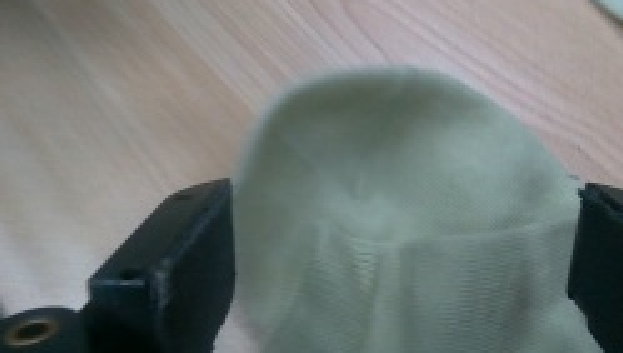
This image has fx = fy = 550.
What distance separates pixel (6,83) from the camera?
16.5 cm.
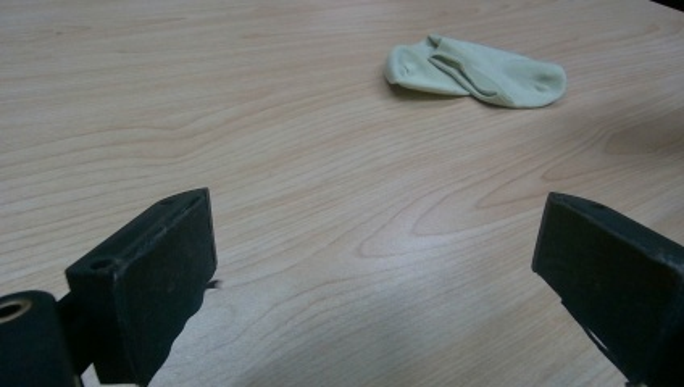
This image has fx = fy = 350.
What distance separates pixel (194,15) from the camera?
32.1 cm.
